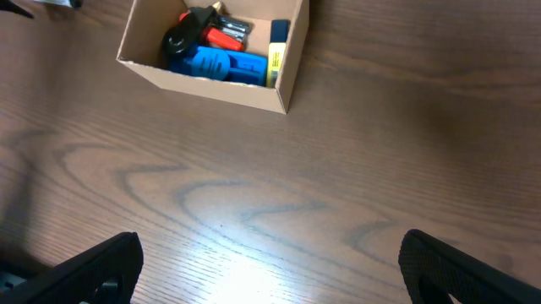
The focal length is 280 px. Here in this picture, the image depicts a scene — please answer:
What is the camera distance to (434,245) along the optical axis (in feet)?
0.253

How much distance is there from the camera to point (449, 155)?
0.338m

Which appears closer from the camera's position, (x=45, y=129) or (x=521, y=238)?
(x=521, y=238)

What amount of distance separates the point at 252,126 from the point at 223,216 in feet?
0.422

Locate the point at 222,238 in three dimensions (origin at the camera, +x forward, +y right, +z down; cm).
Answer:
(36.6, -6.0, 11.7)

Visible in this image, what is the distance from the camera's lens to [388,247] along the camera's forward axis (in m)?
0.335

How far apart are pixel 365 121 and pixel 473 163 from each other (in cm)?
13.8

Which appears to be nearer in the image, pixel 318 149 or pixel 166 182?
pixel 318 149

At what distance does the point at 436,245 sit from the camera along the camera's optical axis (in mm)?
77

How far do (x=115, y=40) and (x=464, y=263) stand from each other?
1.652 ft

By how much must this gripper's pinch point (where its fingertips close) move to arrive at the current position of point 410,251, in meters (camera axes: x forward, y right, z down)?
(-0.009, 0.045, -0.003)

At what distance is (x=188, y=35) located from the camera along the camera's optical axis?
1.190 feet

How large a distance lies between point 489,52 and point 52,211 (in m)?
0.647

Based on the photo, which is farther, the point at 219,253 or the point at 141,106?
the point at 141,106

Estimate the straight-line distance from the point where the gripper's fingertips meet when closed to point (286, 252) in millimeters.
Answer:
275

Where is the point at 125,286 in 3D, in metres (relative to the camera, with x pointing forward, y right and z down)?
(0.088, -0.046, 0.044)

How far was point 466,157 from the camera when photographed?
335 millimetres

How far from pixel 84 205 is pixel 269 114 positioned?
30.4 cm

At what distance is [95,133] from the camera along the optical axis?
412 mm

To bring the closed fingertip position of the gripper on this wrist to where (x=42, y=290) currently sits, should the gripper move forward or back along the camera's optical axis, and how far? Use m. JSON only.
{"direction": "back", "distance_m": 0.036}

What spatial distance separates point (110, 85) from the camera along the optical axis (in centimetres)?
41.9

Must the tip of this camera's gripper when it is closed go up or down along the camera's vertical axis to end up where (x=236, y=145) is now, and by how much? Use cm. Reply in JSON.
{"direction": "up", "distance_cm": 4.2}

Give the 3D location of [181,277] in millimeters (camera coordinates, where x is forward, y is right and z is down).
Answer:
(367, -117, 171)

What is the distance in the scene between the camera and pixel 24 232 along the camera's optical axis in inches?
16.15

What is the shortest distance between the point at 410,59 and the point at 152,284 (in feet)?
1.509
